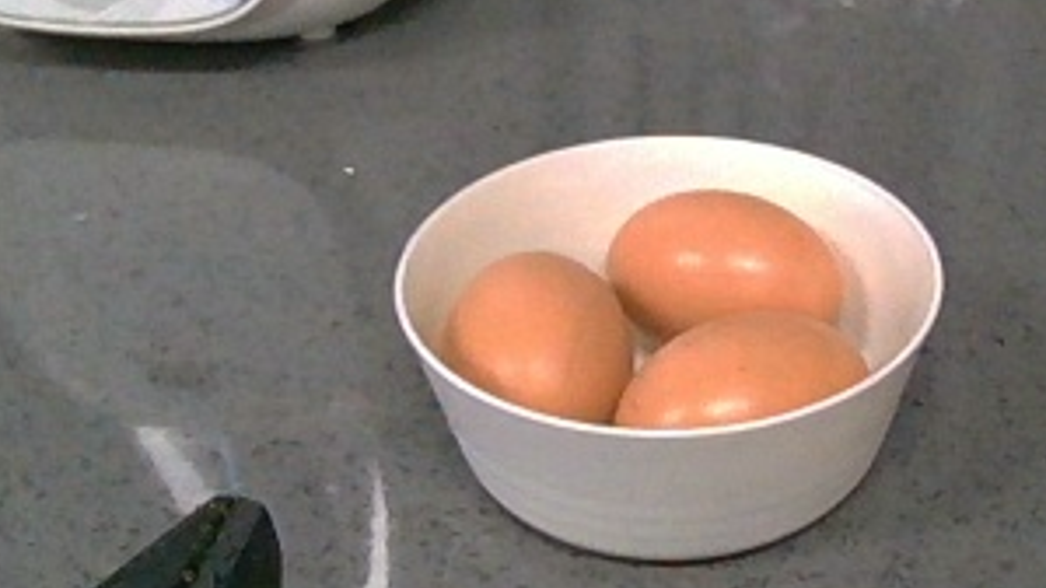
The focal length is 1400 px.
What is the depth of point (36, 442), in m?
0.329
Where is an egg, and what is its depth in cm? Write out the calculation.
Position in the image: (743, 365)
Edge pixels: (624, 393), (850, 343)
Apparent size = √((850 - 624)² + (393 - 343)²) = 231 px
Actual size ≈ 4.9 cm
Distance from the camera = focal length × actual size / apparent size = 1400 × 4.9 / 231 = 29.7 cm
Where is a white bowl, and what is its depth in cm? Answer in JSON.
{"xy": [687, 495], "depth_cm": 27.2}
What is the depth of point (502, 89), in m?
0.500
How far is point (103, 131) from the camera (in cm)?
47.2
